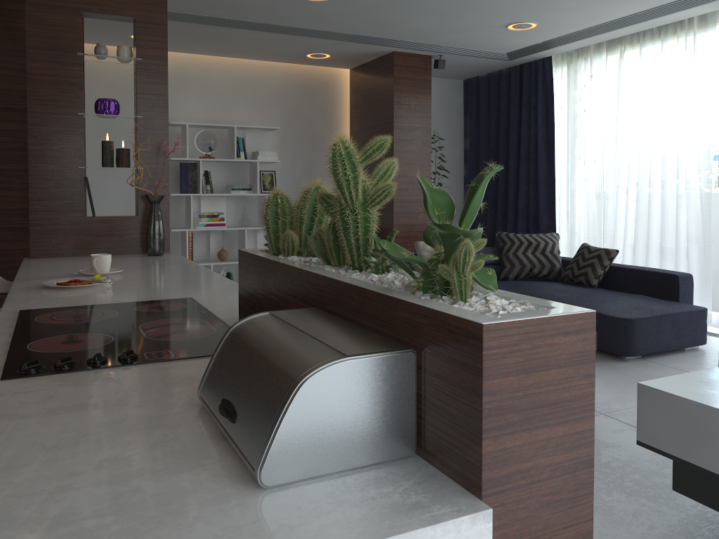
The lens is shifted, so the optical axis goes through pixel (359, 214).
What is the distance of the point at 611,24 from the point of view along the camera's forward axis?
528 cm

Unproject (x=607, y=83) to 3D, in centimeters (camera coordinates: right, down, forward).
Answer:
(240, -127, 601)

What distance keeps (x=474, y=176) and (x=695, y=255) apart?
3051mm

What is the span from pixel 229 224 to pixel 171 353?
5533 mm

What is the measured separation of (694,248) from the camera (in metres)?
5.22

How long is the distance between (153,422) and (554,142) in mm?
6190

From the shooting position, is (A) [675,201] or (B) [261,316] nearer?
(B) [261,316]

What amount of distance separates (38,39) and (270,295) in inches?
105

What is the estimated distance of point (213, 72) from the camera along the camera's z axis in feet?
21.8

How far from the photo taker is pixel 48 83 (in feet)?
10.9

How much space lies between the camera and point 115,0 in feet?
11.3

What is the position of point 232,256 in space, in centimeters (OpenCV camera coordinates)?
(-140, 46, 680)

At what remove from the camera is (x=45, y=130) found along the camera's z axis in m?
3.32

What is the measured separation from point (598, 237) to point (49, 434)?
5.94 m

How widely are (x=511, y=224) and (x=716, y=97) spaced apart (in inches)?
102

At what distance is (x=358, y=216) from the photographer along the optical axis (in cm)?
116

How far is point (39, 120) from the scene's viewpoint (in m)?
3.31

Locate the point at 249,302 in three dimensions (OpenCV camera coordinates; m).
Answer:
(-0.27, 0.22, 1.54)

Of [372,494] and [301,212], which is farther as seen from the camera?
[301,212]

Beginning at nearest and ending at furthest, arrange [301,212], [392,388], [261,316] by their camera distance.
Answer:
[392,388]
[261,316]
[301,212]

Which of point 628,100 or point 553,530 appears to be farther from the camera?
point 628,100

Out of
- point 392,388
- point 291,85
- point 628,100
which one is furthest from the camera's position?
point 291,85

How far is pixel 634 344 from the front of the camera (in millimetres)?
4067
